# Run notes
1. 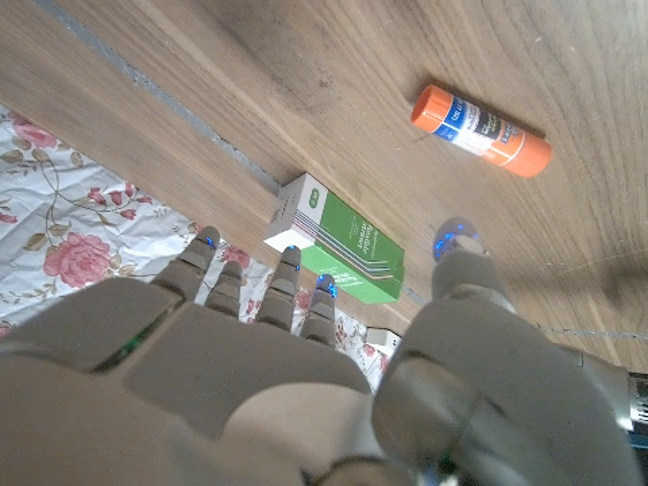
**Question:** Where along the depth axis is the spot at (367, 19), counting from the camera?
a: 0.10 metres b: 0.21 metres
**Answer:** b: 0.21 metres

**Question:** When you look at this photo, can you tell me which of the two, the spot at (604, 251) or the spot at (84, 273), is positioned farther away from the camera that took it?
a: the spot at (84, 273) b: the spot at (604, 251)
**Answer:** a: the spot at (84, 273)

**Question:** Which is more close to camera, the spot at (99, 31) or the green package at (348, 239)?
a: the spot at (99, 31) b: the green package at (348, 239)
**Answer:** a: the spot at (99, 31)

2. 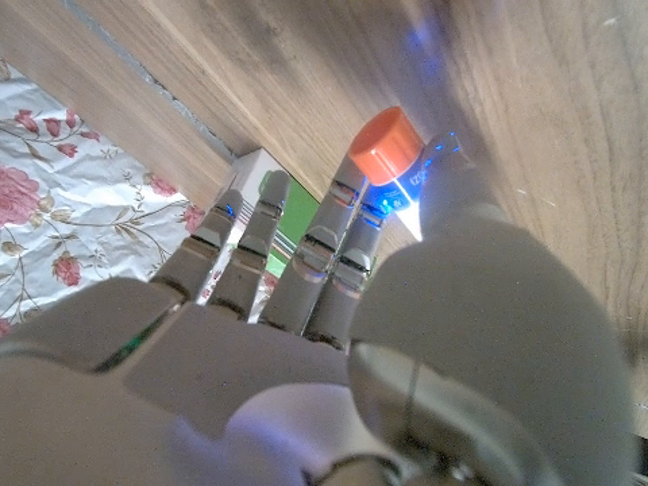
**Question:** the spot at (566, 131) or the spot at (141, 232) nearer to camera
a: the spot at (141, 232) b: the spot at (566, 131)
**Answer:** b: the spot at (566, 131)

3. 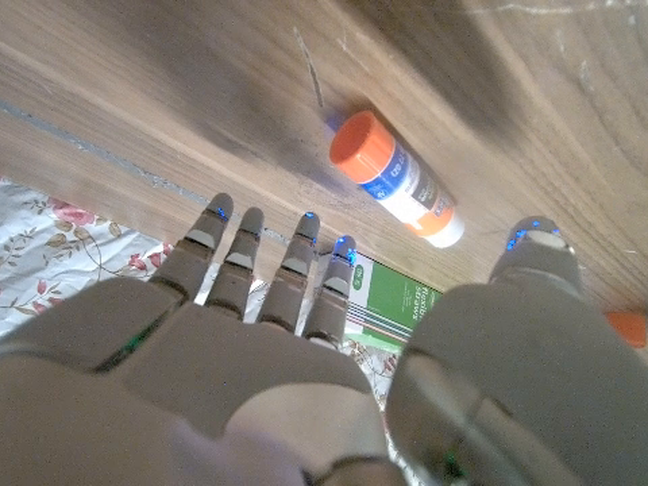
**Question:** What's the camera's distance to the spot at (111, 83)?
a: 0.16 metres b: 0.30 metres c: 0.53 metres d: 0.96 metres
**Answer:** a: 0.16 metres

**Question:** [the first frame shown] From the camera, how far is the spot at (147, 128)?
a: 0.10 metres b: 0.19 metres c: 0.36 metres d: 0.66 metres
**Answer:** c: 0.36 metres

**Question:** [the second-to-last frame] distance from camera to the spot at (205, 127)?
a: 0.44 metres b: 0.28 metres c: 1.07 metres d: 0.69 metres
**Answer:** b: 0.28 metres

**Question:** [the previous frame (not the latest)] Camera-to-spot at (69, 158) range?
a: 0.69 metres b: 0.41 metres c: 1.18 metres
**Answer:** b: 0.41 metres

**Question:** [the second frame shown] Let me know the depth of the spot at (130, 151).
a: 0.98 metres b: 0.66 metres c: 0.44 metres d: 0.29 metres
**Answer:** c: 0.44 metres

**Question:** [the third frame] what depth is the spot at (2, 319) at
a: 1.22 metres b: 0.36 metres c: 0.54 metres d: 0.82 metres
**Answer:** b: 0.36 metres

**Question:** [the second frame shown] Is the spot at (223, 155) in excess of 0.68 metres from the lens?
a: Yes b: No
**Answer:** b: No

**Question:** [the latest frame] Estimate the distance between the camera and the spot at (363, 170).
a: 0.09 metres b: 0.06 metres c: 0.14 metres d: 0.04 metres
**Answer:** c: 0.14 metres

